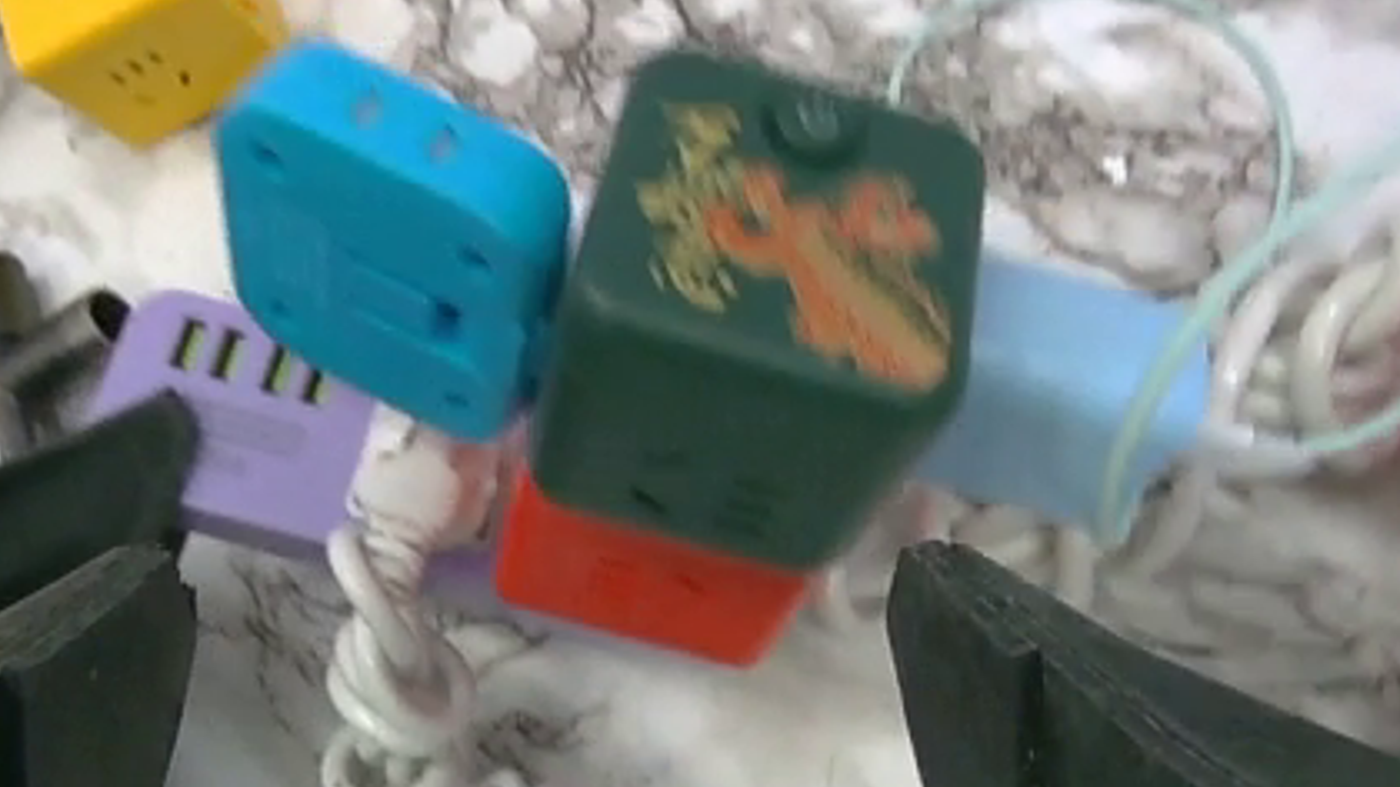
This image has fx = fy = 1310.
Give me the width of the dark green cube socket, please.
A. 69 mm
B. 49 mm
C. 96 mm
B
